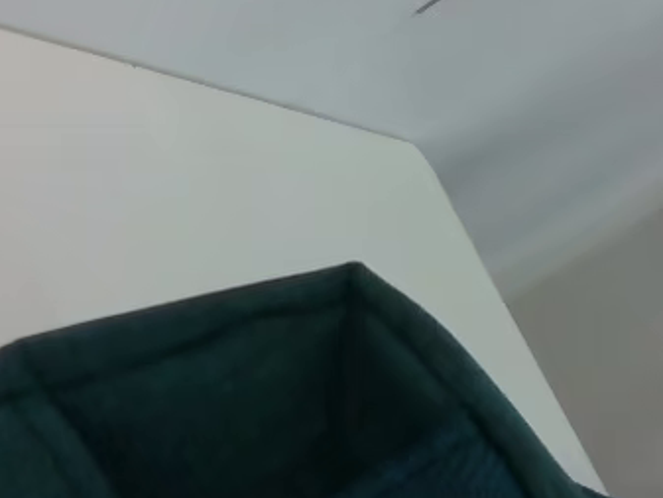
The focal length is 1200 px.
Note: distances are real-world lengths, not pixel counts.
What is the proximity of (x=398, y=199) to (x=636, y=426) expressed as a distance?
3.064 ft

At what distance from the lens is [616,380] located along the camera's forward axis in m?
1.656

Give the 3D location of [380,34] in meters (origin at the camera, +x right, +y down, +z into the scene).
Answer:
(0.029, -0.128, 0.717)

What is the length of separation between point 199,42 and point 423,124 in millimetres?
311

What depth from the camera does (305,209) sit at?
2.333ft

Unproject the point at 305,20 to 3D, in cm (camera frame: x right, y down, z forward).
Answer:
(-1.4, -12.4, 65.7)

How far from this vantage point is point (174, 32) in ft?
1.997

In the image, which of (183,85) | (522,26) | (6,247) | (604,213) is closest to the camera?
(6,247)

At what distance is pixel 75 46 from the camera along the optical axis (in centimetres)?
58.1

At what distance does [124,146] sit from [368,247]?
0.228 meters

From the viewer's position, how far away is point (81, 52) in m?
0.586

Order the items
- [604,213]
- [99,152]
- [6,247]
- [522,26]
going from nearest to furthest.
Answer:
[6,247]
[99,152]
[522,26]
[604,213]

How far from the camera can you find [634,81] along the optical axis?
1030mm

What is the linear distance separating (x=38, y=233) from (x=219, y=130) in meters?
0.203

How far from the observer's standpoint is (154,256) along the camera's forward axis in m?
0.545

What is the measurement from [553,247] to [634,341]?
8.55 inches

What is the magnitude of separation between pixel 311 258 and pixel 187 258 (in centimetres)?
12.6

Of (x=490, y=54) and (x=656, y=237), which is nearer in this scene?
(x=490, y=54)

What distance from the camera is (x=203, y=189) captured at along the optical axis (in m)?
0.617

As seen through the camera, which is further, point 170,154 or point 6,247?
point 170,154

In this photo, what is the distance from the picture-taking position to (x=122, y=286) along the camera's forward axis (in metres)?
0.512

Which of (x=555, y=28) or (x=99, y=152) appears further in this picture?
(x=555, y=28)

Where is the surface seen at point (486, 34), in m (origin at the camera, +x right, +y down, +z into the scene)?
(0.102, -0.141, 0.790)
